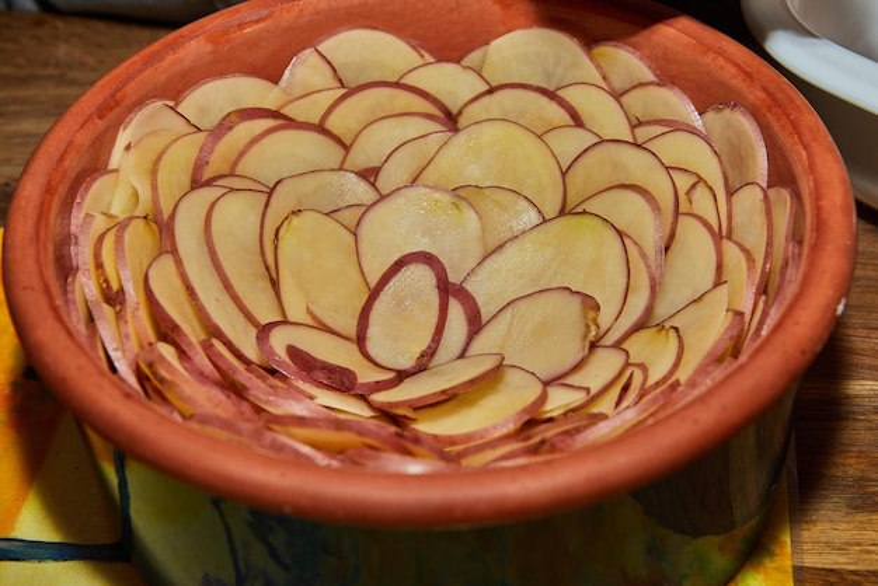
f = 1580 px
1. larger object among the flower-shaped potato arrangement and the potato slice with red skin at (352,435)?
flower-shaped potato arrangement
2. Could you tell me how far apart the potato slice with red skin at (352,435) and the flower-shaped potato arrangement at (428,253) really are? Report lengths in inches. Digits only.
3.6
3. Depth estimate for the flower-shaped potato arrangement, please. Report lengths in inches. Digits only.
20.9
